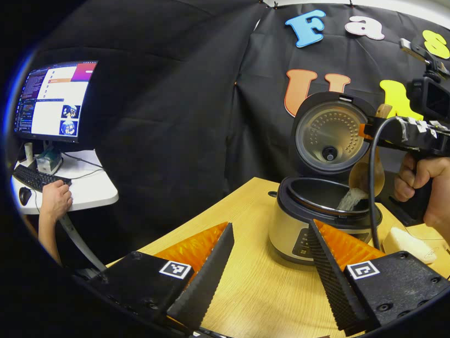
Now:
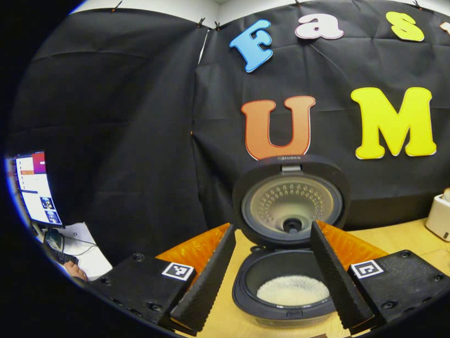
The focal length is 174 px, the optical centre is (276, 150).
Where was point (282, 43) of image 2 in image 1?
[331, 32]
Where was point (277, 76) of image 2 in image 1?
[323, 55]
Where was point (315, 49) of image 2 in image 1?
[358, 43]
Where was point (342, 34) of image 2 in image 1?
[382, 37]
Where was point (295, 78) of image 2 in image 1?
[337, 60]
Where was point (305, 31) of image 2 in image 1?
[353, 28]
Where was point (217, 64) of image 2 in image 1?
[271, 34]
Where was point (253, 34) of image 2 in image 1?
[308, 19]
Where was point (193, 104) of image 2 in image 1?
[242, 62]
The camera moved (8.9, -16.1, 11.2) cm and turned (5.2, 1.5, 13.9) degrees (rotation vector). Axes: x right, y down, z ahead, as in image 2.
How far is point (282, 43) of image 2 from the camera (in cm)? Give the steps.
Same point in image 1: (331, 32)
Lens distortion: too large to triangulate
Depth ≈ 69.3 cm
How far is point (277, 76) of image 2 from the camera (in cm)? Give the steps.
Same point in image 1: (323, 55)
Lens distortion: too large to triangulate
Depth ≈ 71.3 cm
